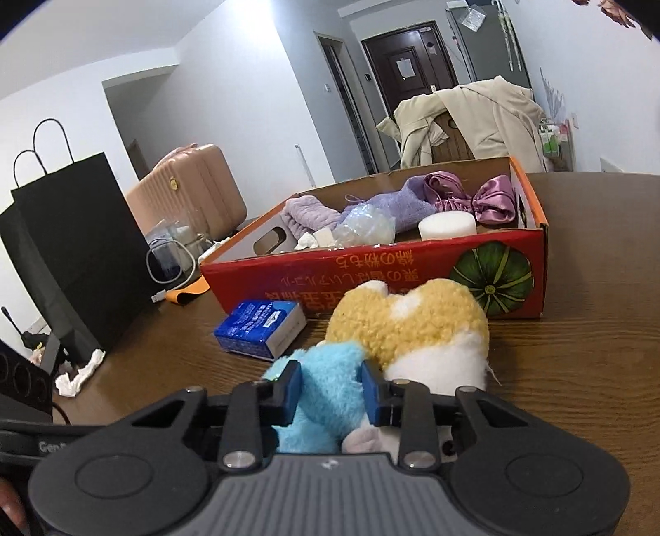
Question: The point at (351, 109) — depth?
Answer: That's 10.5 feet.

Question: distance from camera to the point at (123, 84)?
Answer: About 7.7 feet.

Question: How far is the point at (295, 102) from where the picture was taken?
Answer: Approximately 7.8 feet.

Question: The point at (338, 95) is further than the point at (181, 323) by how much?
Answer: Roughly 8.1 feet.

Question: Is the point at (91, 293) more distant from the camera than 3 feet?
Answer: no

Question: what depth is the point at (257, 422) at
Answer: Around 0.2 feet.

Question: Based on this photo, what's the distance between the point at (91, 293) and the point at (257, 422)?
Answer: Around 1.7 feet, point to point.

